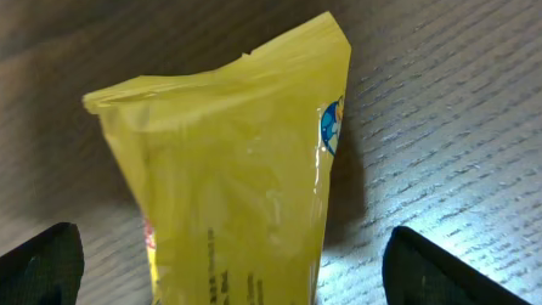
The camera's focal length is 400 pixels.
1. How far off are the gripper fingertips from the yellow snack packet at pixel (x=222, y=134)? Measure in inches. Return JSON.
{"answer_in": 1.1}
